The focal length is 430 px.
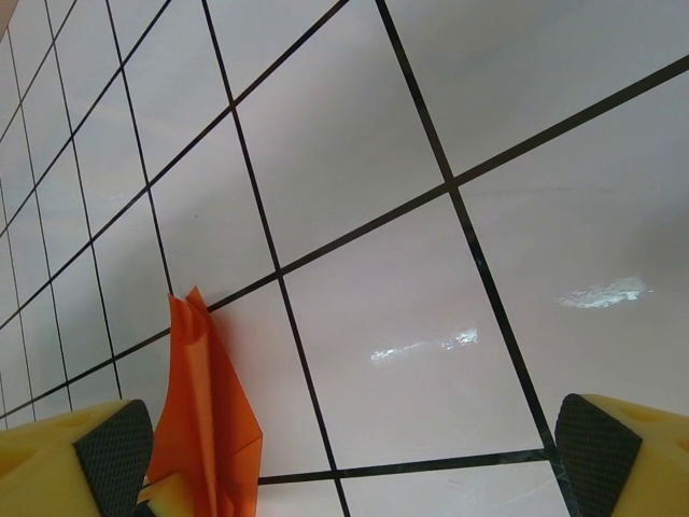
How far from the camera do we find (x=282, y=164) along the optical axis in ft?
0.707

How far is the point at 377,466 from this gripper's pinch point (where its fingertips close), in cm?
10.7

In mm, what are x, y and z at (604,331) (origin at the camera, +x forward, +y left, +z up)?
(132, -81, -21)

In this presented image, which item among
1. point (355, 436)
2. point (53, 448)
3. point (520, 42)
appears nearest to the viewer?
point (53, 448)

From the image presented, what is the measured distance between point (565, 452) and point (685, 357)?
60mm

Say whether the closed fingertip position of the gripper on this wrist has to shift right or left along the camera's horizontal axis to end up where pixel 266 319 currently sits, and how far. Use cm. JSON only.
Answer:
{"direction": "left", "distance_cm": 4.3}

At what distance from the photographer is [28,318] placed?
448 mm

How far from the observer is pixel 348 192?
19.1 cm

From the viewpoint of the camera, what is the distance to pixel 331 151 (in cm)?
19.6

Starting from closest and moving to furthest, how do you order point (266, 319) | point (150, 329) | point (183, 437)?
point (266, 319) < point (183, 437) < point (150, 329)

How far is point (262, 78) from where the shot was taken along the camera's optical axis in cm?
22.3

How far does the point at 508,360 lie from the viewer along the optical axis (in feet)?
0.492

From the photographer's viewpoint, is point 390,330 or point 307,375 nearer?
point 390,330

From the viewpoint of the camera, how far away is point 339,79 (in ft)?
0.632

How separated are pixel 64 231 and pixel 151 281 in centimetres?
15.9

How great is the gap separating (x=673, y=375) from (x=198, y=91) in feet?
0.873

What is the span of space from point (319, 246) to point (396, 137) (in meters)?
0.061

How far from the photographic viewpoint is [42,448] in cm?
7.0

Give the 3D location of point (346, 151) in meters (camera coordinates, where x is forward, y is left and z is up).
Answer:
(0.191, -0.001, 0.050)

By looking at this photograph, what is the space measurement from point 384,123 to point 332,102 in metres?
0.032

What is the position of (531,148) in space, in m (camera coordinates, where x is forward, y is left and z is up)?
(0.144, -0.064, 0.039)

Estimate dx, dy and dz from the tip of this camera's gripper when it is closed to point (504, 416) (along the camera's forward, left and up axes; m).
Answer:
(0.058, -0.055, -0.020)

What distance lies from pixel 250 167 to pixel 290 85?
1.88 inches

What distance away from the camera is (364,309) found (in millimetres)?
187

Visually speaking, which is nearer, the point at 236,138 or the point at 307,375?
the point at 307,375

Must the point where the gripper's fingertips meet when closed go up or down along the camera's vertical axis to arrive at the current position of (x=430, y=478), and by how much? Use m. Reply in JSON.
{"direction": "down", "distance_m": 0.052}
